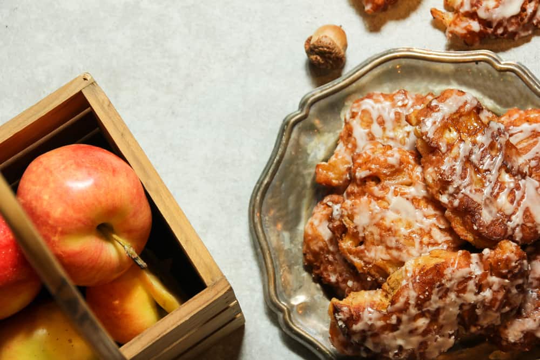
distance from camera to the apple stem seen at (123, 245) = 50.1 cm
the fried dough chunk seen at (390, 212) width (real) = 6.5 cm
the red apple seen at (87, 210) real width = 7.5 cm
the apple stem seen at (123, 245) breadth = 0.3 cm
